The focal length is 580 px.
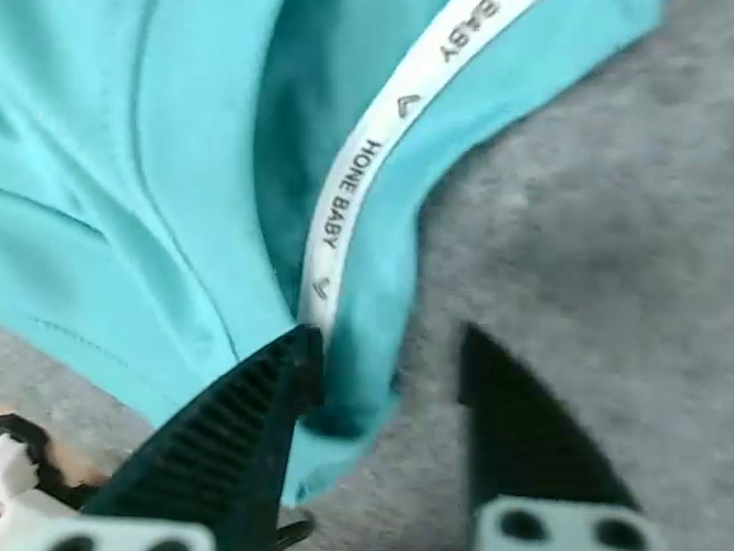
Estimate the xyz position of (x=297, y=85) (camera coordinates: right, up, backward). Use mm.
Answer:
(-14, 38, -115)

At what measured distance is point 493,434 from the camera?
9.6 centimetres

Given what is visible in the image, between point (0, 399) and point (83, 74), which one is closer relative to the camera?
point (83, 74)

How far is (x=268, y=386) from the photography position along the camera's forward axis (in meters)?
0.110

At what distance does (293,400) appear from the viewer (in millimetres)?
116

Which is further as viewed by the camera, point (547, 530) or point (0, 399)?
point (0, 399)

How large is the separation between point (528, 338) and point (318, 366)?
0.191 ft

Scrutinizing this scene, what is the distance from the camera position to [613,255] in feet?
0.423

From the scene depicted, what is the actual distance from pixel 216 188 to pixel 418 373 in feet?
0.260

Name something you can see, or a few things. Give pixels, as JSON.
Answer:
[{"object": "teal hem", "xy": [122, 160]}]

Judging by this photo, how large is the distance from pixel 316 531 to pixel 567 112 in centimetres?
19.3

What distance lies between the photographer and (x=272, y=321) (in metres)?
0.141

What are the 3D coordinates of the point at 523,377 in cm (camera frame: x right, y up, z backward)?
(3.0, -1.9, -10.9)

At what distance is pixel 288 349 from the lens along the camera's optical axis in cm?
12.1

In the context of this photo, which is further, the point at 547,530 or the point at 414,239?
the point at 414,239

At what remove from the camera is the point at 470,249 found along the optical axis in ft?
0.443

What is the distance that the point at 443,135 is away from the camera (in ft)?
0.371

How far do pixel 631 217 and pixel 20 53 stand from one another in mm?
131
